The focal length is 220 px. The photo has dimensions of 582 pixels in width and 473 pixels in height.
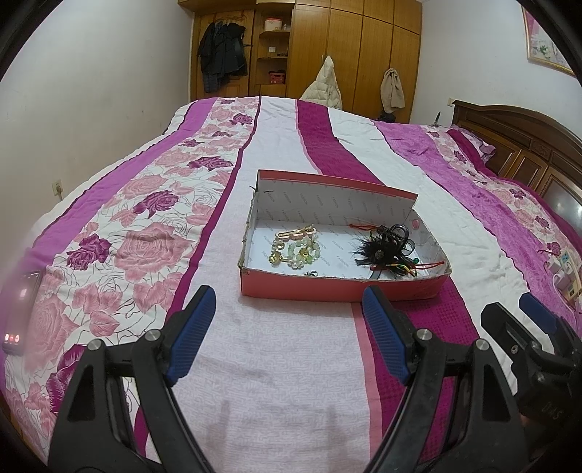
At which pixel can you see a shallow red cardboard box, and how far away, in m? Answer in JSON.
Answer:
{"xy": [327, 291], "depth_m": 0.232}

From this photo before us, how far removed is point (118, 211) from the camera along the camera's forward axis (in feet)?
1.114

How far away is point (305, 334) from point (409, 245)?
0.253 m

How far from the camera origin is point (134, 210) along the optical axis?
0.342 meters

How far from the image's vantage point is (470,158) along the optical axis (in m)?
1.040

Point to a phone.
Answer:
(18, 313)

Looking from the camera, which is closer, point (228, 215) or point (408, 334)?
point (408, 334)

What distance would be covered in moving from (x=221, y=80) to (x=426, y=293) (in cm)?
322.2

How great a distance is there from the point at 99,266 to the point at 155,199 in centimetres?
17.6

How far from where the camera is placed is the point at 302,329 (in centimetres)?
21.7

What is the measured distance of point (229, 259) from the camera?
0.284 metres

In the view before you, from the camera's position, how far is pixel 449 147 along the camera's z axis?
1084mm

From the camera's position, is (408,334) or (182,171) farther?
(182,171)

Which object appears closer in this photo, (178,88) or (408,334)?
(408,334)

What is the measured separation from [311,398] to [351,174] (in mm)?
541

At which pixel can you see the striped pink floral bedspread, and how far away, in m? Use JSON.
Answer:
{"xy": [145, 247], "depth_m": 0.283}

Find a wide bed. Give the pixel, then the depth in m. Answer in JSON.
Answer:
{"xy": [291, 382], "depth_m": 0.169}

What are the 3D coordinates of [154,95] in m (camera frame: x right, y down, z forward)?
(-1.424, -1.453, 1.745)

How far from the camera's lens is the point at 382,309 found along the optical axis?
0.086 metres

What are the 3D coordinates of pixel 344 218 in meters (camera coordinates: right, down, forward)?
(0.098, -0.023, 0.373)

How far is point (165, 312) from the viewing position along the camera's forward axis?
0.207 m
